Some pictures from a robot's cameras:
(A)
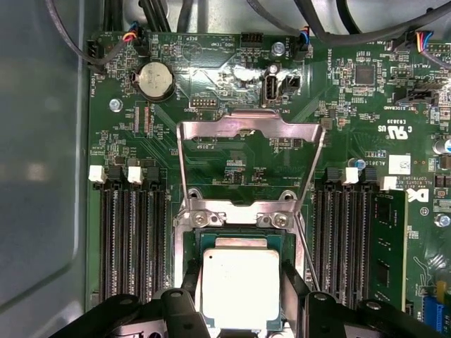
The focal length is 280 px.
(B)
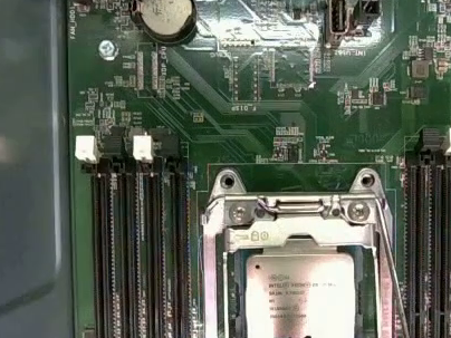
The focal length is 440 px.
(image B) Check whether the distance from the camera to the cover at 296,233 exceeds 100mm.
yes
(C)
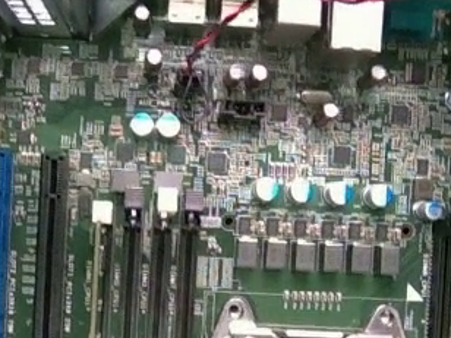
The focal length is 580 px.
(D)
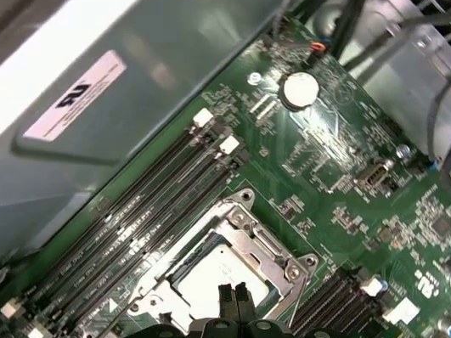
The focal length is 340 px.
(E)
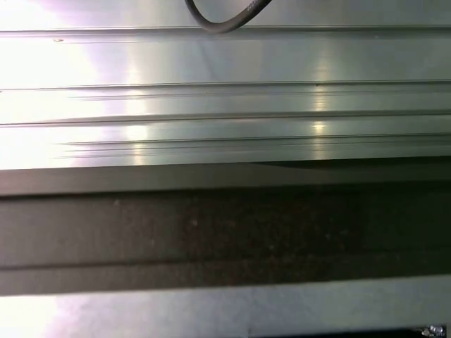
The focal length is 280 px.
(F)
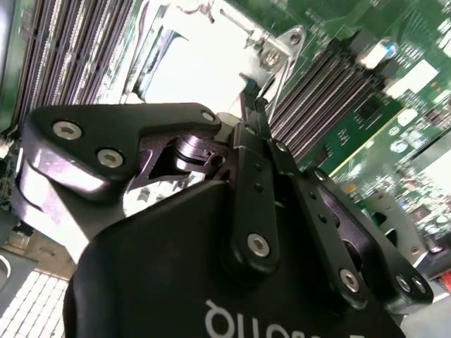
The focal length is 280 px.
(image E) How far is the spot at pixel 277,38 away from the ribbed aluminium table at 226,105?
about 66mm
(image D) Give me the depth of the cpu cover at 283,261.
about 198mm
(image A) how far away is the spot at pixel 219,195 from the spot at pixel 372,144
about 95mm
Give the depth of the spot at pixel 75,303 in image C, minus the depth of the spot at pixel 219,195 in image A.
39mm
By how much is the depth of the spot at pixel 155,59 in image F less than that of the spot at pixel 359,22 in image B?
38mm
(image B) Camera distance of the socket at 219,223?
about 173mm
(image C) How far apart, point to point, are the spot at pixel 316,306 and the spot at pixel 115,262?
about 76mm
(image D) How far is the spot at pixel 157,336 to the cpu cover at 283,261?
about 113mm
